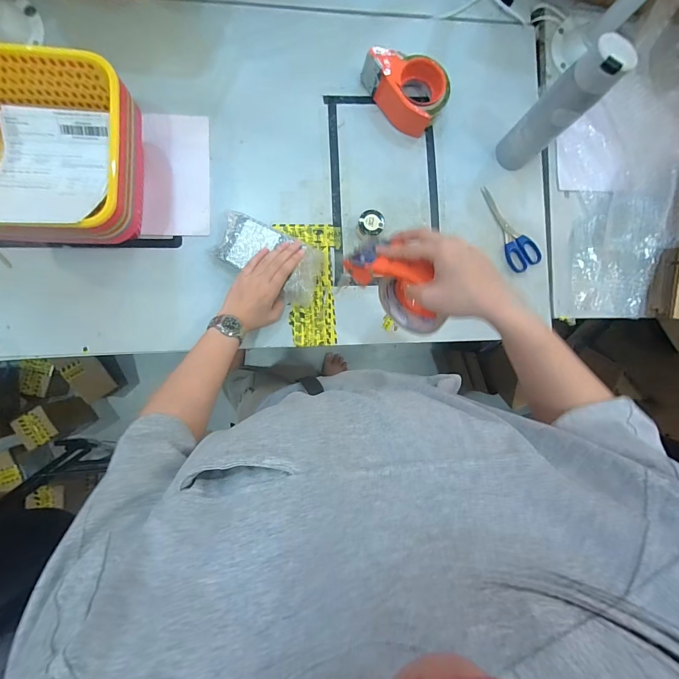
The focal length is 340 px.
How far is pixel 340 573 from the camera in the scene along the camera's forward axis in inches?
6.84

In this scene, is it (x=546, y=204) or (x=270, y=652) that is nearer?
(x=270, y=652)

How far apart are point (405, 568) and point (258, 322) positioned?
1.370ft

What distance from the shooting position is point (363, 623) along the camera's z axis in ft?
0.498

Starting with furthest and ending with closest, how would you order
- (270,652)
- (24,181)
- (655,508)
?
(24,181)
(655,508)
(270,652)

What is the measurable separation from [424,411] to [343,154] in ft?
1.690

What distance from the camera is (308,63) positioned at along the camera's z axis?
61.5 cm

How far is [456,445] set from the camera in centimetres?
24.5

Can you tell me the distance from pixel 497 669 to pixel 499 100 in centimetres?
81.6

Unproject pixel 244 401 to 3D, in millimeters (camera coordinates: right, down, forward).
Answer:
(-210, 137, 756)

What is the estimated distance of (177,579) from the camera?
188 millimetres

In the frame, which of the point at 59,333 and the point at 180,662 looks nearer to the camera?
the point at 180,662

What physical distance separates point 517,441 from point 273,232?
0.456 m

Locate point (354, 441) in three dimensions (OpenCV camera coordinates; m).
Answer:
(0.011, 0.075, 0.252)

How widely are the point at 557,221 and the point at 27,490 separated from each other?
149.4cm

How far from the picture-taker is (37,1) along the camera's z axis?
0.558m

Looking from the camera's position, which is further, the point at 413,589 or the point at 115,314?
the point at 115,314

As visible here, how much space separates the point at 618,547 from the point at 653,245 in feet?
2.182

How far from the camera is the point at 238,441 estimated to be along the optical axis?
0.268m

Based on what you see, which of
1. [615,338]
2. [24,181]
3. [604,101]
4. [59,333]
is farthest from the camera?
[615,338]

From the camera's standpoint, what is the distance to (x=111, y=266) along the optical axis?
55.7cm

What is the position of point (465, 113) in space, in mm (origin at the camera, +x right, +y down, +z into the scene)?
(237, -426, 644)

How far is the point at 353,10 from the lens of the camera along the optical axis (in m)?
0.632
